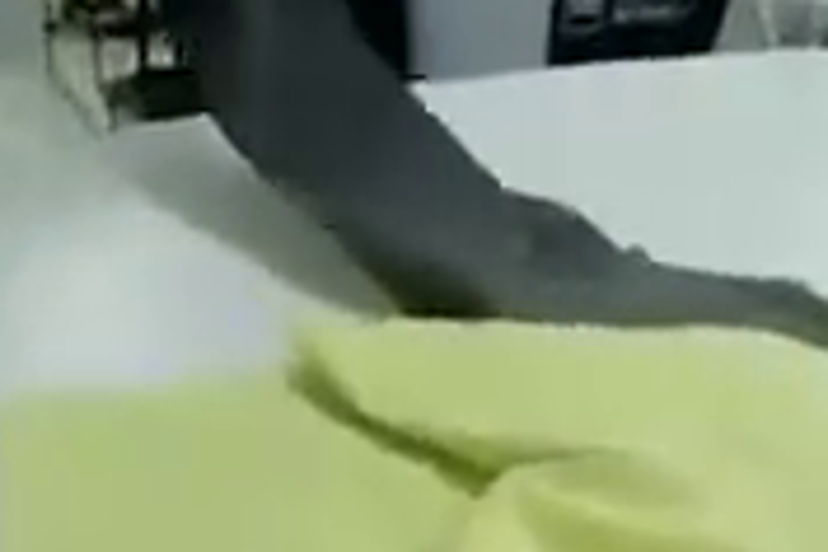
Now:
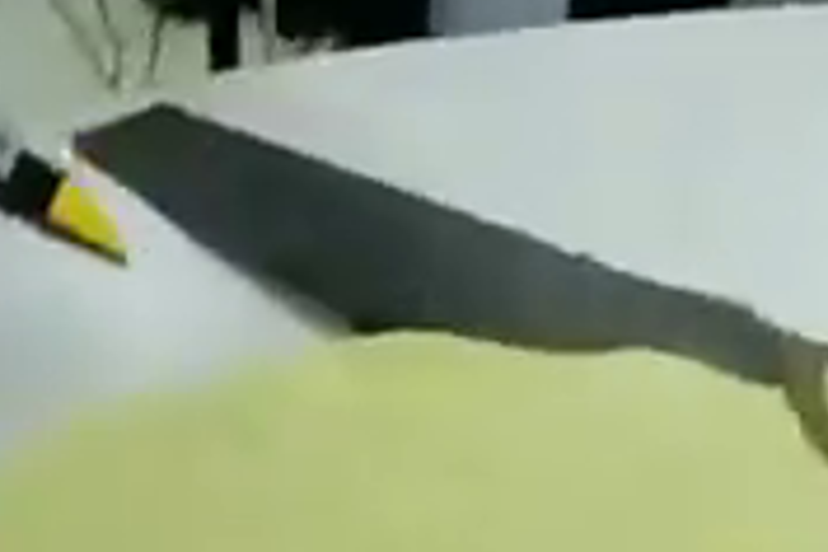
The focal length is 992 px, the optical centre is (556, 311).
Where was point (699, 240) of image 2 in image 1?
[744, 235]
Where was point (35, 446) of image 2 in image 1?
[88, 429]
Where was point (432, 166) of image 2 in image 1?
hidden
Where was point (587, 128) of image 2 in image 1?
[612, 148]
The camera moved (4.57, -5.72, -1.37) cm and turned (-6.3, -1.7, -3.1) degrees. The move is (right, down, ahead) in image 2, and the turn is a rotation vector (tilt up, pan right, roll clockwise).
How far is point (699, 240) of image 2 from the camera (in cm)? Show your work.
Same point in image 1: (744, 235)
Lens distortion: small
Without the rotation = (744, 235) rotated by (6.3, 1.7, 3.1) degrees = (784, 135)
Shift in y = 135 − 240 = -105 px
Pixels from centre = 135 − 311 = -176 px
Depth = (focal length × move down − pixels from centre × move ahead) / shift = (992 × (-5.72) − (-176) × (-1.37)) / (-105) = (-5674.24 − 241.12) / (-105) = -5915.36 / (-105) = 56.3 cm
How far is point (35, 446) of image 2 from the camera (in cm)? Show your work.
Same point in image 1: (88, 429)
Lens distortion: too large to triangulate
Depth ≈ 35.6 cm
